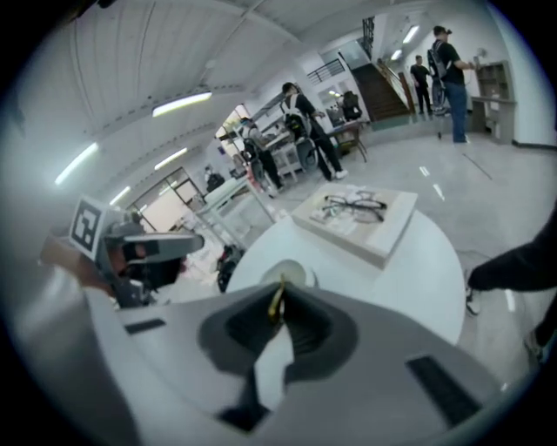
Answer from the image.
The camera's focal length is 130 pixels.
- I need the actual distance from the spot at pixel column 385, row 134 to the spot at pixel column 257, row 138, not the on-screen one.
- 2.79 m
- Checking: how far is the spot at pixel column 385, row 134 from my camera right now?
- 2.10 m
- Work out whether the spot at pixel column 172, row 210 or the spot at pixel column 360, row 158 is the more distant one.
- the spot at pixel column 172, row 210
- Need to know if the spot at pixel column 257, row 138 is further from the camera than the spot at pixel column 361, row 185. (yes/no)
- yes
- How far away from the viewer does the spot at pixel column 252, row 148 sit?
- 2.46 m
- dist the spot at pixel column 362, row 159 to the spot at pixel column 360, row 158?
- 0.07 m
